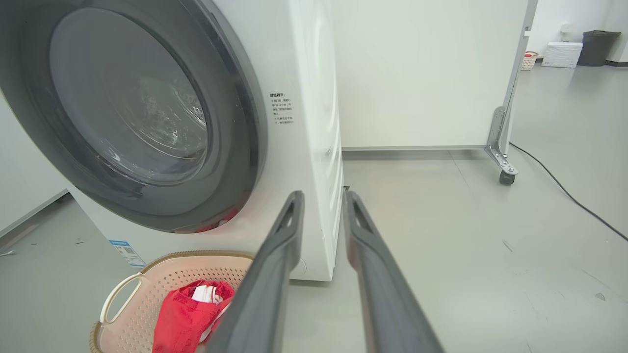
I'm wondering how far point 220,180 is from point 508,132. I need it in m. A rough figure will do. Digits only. 1.00
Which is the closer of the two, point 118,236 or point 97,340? point 97,340
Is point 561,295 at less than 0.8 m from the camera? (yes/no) yes
